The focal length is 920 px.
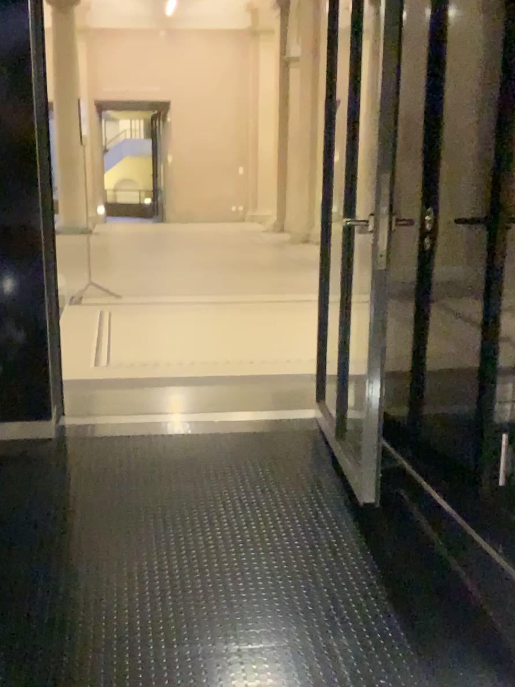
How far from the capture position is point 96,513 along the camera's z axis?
3.48 metres

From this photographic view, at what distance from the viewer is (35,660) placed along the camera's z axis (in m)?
2.53

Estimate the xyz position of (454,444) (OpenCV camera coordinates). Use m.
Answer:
(0.78, 0.40, 3.66)

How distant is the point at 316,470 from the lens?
12.9 ft

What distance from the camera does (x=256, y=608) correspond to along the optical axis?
9.33 feet

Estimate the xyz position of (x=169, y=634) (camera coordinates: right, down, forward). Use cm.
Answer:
(-26, 86, 268)

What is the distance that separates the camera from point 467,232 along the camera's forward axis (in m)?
3.76

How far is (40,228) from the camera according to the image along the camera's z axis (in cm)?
416

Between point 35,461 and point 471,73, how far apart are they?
2.41 meters

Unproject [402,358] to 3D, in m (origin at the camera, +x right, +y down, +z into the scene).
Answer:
(0.62, 0.07, 3.98)

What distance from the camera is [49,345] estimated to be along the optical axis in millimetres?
4262

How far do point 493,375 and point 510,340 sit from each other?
5.4 inches

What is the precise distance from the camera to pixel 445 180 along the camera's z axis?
3.86 m

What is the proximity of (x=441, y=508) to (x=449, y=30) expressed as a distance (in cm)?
182

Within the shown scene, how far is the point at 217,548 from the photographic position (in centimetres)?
323
